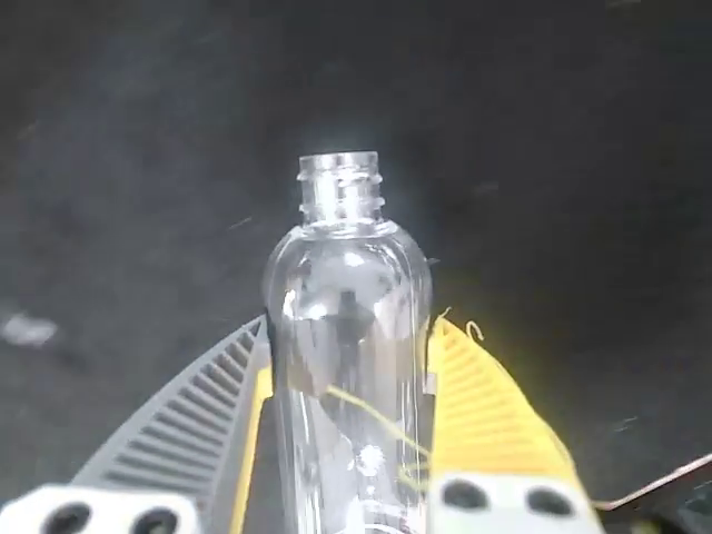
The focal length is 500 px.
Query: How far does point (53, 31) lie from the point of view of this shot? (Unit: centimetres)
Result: ~12.9cm
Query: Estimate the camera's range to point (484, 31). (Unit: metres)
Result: ~0.129m
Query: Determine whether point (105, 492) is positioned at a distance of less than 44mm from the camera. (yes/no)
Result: no
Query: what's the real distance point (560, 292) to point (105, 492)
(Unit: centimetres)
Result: ~13.6cm
